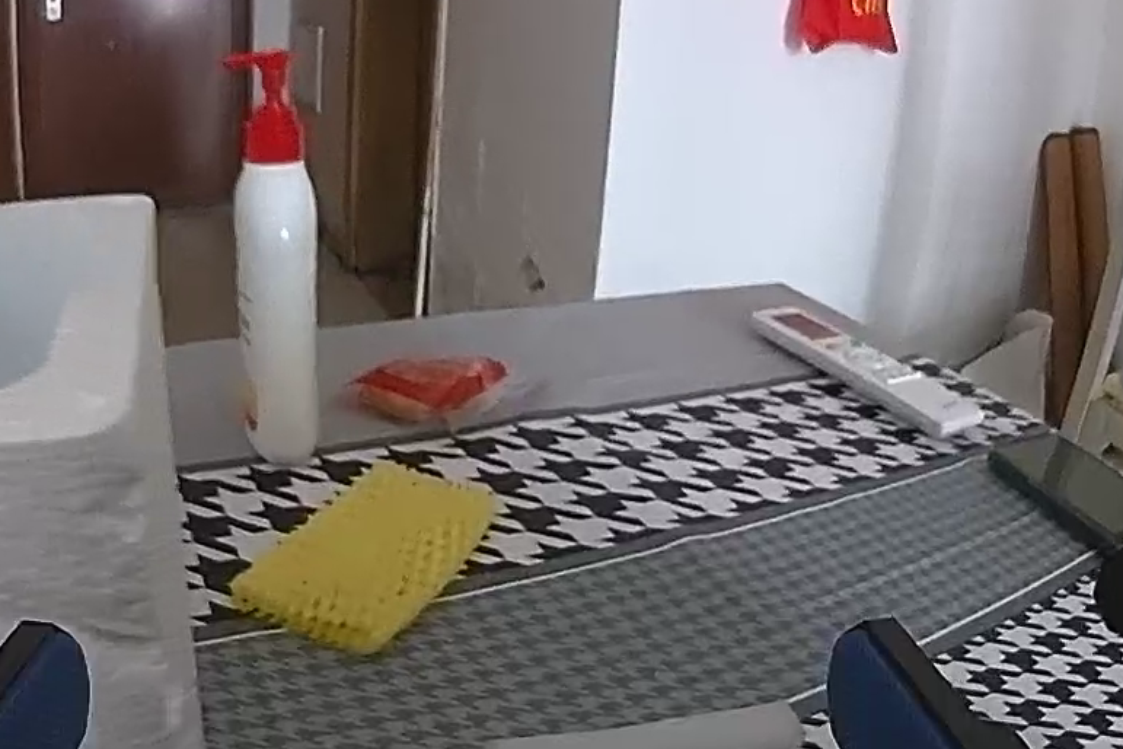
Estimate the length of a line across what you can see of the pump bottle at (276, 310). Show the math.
Actual size ≈ 19.9 cm
Edge pixels: (270, 49), (281, 462)
Size in pixels = √((281 - 270)² + (462 - 49)²) = 413 px
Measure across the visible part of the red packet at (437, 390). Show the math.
Actual size ≈ 8.1 cm
Edge pixels: (351, 392), (497, 389)
Size in pixels = √((497 - 351)² + (392 - 389)²) = 146 px
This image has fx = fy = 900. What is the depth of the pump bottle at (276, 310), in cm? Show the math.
Depth = focal length · actual size / size in pixels = 900 · 19.9 / 413 = 43.4 cm
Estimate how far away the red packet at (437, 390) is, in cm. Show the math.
Depth = focal length · actual size / size in pixels = 900 · 8.1 / 146 = 49.9 cm
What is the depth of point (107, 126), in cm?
354.8
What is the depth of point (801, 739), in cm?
27.5
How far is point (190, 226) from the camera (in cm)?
357.1
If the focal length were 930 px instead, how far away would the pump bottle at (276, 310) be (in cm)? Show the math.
Depth = focal length · actual size / size in pixels = 930 · 19.9 / 413 = 44.8 cm
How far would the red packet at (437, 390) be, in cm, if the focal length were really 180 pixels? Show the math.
Depth = focal length · actual size / size in pixels = 180 · 8.1 / 146 = 10.0 cm
